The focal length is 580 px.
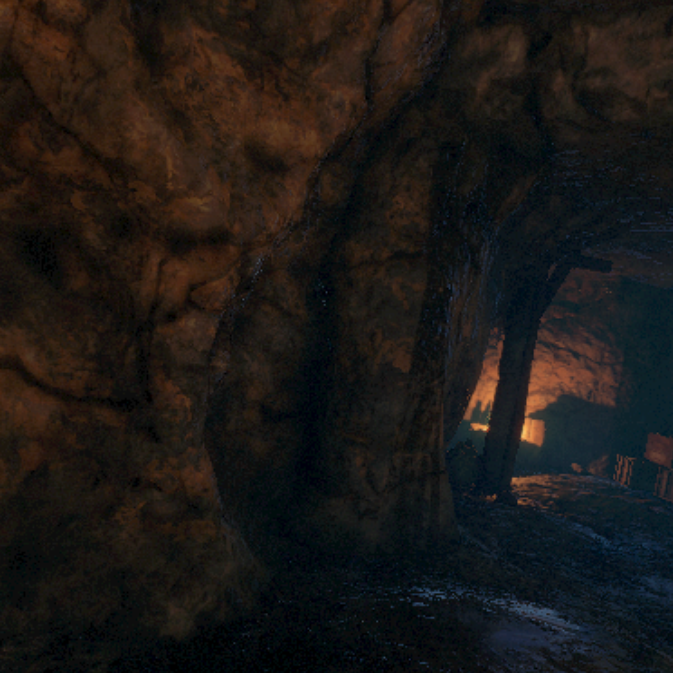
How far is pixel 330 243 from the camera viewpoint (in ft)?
20.2

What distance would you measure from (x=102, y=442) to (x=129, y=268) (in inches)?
49.4

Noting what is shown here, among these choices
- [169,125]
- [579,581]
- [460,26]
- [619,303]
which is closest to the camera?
[169,125]

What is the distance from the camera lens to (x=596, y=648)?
4275mm

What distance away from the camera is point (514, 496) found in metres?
9.26

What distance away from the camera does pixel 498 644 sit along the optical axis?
403 cm

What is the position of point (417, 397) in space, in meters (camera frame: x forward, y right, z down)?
(5.96, 0.82, 0.63)

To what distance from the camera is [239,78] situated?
435 centimetres

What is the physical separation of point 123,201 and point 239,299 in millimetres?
1310

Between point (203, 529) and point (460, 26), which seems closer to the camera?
point (203, 529)

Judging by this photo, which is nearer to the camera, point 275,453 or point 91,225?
point 91,225

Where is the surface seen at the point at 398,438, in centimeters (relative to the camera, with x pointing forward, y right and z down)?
(591, 63, 105)

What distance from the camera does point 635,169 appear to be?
21.7 feet

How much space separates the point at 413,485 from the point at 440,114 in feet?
12.3

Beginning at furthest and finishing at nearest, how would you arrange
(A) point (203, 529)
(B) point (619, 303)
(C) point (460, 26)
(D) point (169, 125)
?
(B) point (619, 303) → (C) point (460, 26) → (A) point (203, 529) → (D) point (169, 125)

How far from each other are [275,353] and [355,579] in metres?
2.32

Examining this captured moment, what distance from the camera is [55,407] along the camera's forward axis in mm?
3999

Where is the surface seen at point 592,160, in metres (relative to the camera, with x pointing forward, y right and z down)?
(6.52, 2.80, -1.93)

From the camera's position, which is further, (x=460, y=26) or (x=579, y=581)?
(x=579, y=581)

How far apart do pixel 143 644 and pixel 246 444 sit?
2.49 m

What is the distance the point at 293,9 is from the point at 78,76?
1.55 m

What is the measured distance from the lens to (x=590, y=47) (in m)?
5.17

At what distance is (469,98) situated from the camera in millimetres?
5708
